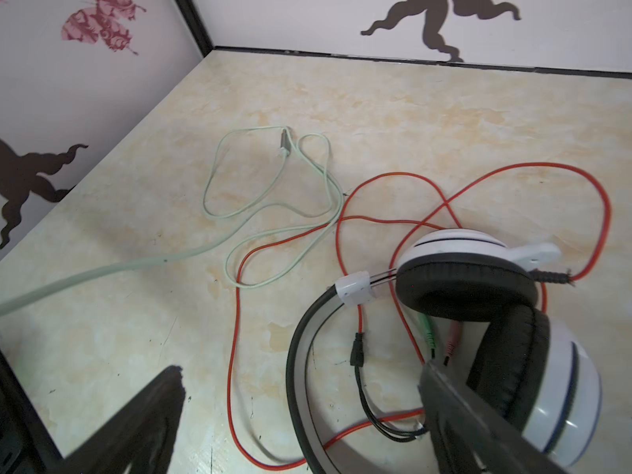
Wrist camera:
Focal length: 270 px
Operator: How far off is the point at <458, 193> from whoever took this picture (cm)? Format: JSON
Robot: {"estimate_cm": 33.0}
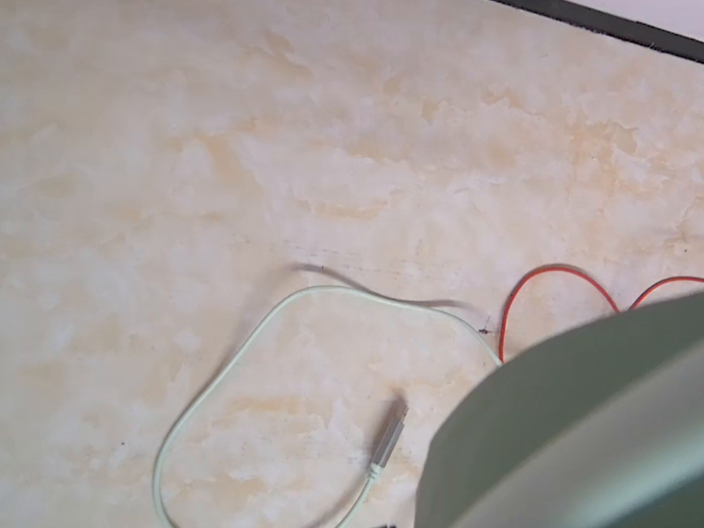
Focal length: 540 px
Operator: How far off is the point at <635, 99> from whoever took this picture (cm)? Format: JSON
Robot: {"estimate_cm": 50.4}
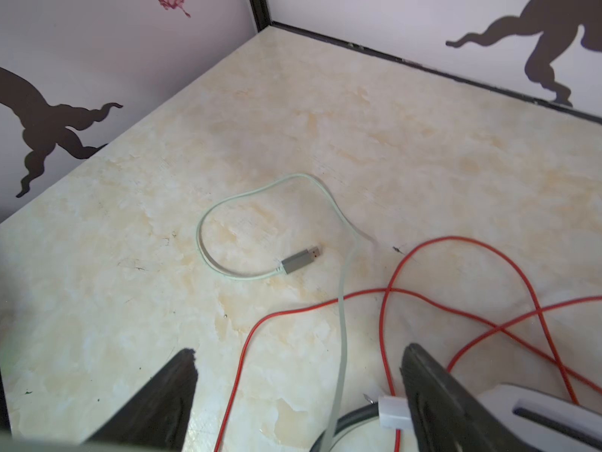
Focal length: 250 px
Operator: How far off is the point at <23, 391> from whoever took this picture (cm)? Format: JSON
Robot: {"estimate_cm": 29.2}
